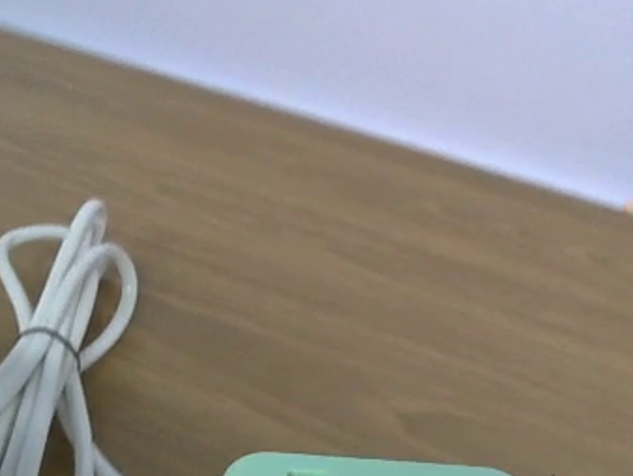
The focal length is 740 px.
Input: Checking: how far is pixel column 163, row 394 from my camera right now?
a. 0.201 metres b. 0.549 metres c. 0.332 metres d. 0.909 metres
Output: c.
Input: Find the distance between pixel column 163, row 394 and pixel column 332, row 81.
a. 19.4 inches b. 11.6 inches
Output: b.
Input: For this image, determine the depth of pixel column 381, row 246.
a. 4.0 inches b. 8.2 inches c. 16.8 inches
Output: c.
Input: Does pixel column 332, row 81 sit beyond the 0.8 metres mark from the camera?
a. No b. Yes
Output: a.
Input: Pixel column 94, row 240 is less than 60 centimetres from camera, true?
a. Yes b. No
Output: a.
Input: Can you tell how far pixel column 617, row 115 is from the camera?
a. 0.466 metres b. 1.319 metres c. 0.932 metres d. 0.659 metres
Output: a.
